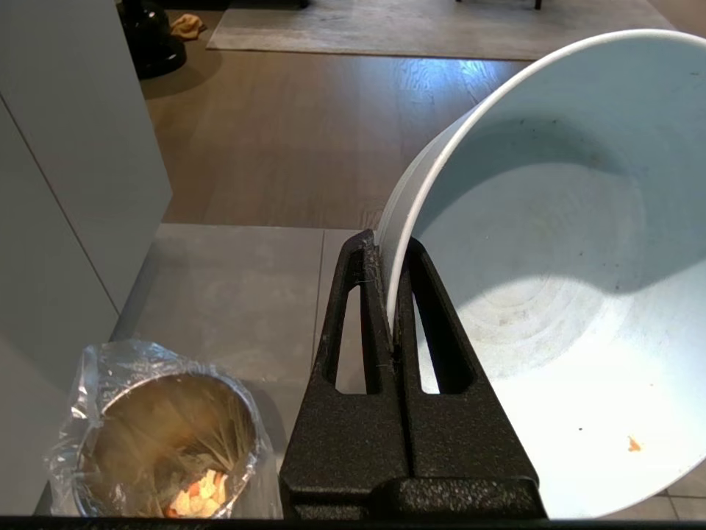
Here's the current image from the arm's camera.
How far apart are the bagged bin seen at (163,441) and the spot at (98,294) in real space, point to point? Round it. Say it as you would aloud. Twenty-nine centimetres
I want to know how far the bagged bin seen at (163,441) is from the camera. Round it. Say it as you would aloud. Sixty-five centimetres
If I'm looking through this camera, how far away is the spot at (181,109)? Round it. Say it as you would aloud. One hundred fifty-one centimetres
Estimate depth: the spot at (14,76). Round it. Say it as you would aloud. Fifty-seven centimetres
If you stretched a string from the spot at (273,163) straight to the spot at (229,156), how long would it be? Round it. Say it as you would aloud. Thirteen centimetres
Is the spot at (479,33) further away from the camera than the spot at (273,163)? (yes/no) Yes
